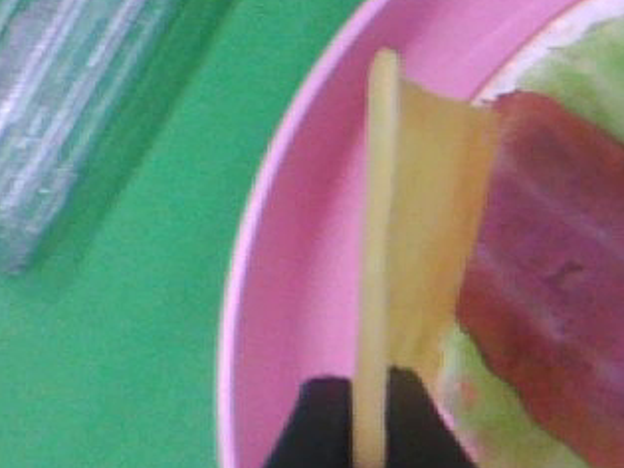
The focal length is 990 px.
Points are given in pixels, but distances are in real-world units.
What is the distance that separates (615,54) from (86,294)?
144mm

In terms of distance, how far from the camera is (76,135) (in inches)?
10.07

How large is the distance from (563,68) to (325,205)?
5.8 centimetres

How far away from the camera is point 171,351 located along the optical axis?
0.812 feet

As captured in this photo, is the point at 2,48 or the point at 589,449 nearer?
the point at 589,449

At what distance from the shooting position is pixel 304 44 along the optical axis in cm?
23.8

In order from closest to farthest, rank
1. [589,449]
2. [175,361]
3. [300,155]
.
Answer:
[589,449] → [300,155] → [175,361]

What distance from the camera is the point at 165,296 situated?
9.80 inches

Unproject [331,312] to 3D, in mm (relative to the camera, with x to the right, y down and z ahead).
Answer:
(4, 17, 219)

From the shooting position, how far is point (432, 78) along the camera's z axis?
8.27 inches

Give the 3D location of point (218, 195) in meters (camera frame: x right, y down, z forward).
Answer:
(-0.023, -0.010, 0.245)

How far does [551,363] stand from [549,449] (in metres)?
0.016

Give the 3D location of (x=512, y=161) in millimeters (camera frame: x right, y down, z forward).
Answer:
(39, -14, 189)

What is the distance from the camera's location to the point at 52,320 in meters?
0.260

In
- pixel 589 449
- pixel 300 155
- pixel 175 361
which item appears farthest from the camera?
pixel 175 361

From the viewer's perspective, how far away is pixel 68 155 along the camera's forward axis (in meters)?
0.256

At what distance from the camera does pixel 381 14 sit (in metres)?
0.201

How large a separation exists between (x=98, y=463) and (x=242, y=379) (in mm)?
70

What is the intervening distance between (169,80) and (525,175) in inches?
4.05

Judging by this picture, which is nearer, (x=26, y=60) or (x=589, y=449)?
(x=589, y=449)

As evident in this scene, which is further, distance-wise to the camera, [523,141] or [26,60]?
[26,60]

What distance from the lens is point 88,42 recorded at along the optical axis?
0.251m
